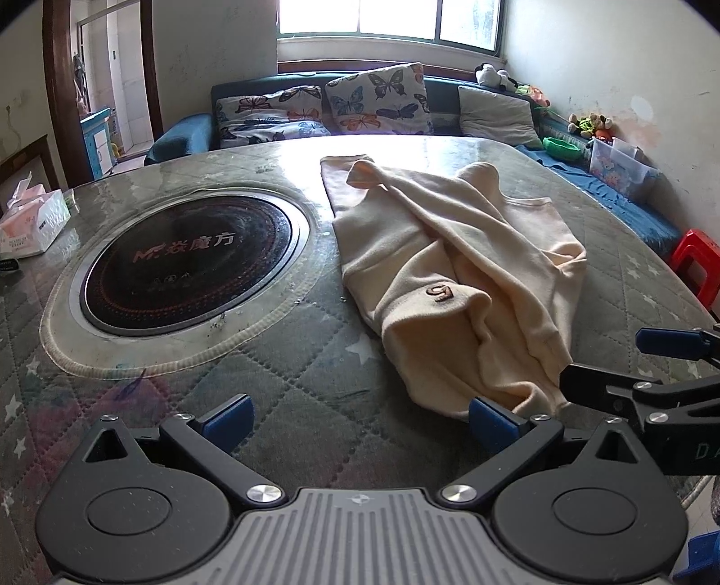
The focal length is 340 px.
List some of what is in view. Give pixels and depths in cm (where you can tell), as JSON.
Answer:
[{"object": "red stool", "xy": [698, 266]}, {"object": "quilted round table", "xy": [293, 387], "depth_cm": 19.1}, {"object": "round black cooktop", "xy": [189, 266], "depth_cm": 27.4}, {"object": "cream garment", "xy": [455, 288], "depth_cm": 19.4}, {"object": "tissue box", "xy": [32, 223]}]

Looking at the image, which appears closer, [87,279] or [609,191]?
[87,279]

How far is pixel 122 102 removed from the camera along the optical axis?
102.66 inches

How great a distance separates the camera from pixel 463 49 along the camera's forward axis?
2183mm

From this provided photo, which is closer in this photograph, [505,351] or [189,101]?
[505,351]

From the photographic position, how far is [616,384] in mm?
113

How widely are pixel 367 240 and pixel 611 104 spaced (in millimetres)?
2461

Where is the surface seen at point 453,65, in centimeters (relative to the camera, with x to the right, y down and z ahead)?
(79.8, -220.2, 224.5)

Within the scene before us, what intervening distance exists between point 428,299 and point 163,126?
2.24m

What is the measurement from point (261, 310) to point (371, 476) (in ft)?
0.46

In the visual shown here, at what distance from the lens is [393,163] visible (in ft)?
1.51

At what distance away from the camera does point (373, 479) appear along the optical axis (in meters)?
0.15

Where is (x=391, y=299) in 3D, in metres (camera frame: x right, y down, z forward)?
(0.018, -0.011, 0.208)

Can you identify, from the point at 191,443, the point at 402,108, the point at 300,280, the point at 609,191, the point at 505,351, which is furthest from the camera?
the point at 402,108

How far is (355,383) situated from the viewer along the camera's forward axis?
0.20 m

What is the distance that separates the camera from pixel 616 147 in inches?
53.64

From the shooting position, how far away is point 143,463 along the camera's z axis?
0.204ft

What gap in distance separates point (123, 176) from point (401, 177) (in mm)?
529
